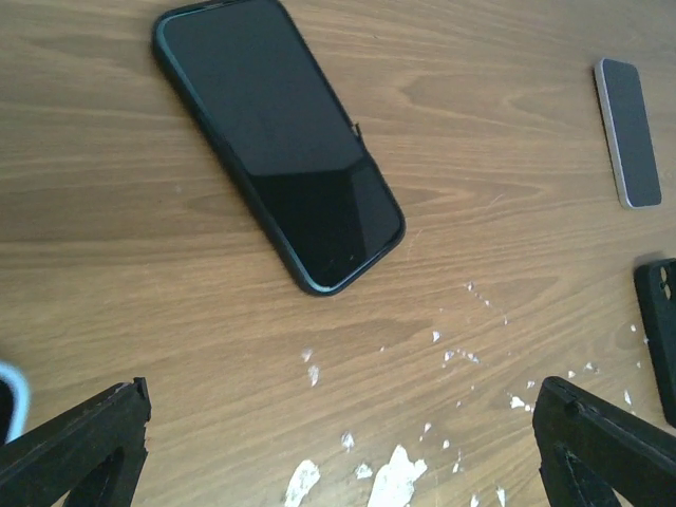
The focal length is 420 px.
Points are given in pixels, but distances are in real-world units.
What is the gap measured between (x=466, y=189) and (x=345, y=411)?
166mm

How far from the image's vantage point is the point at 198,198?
7.52 inches

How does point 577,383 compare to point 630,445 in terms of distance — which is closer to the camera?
point 630,445

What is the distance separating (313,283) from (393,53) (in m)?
0.166

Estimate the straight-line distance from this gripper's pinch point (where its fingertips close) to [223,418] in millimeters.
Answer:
108

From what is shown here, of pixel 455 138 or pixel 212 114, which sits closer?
pixel 212 114

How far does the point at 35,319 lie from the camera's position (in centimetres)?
15.4

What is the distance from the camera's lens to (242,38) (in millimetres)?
201

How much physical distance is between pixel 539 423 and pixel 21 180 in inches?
7.56

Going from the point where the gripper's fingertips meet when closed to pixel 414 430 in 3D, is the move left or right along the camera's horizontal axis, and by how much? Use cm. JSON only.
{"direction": "right", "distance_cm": 4.3}

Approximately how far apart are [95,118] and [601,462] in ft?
0.669

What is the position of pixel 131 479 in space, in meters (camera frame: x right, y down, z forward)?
(-0.044, 0.047, 0.088)

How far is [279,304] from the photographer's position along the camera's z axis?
204mm

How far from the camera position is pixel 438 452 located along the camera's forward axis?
24.0 centimetres

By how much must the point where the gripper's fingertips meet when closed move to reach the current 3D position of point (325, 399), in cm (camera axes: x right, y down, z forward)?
(-0.6, 3.7, 11.4)

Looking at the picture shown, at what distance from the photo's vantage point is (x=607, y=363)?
338 millimetres

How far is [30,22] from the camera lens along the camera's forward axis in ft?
0.549

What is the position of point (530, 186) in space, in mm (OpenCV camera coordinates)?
(151, -55, 319)

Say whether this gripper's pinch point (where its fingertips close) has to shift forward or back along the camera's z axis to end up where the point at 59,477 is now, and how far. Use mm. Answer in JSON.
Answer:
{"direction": "back", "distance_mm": 28}

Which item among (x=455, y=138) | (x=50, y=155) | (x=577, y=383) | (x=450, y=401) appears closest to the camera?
(x=50, y=155)

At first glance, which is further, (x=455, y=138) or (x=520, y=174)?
(x=520, y=174)

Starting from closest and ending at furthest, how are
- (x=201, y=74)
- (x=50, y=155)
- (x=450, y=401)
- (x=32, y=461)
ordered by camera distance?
1. (x=32, y=461)
2. (x=50, y=155)
3. (x=201, y=74)
4. (x=450, y=401)

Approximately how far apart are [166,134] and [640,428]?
19.5 centimetres

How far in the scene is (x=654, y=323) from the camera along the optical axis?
0.372m

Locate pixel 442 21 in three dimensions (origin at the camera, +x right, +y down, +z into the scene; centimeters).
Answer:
(7.6, -17.0, 29.5)

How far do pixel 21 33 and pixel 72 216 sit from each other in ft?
0.251

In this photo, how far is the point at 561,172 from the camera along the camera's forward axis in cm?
34.4
